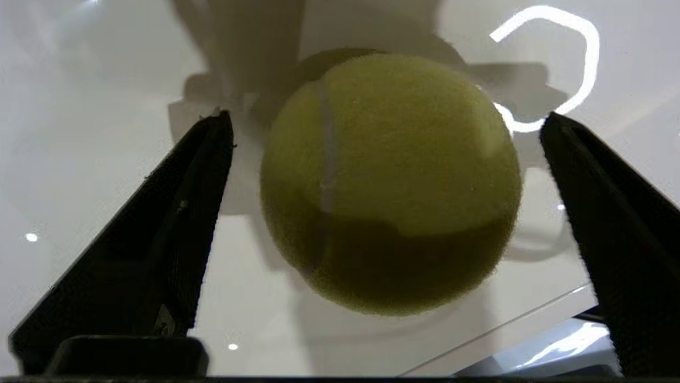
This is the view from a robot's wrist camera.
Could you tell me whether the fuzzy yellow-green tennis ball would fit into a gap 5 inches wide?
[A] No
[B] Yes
[B]
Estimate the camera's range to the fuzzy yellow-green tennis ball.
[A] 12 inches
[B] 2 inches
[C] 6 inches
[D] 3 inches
[D]
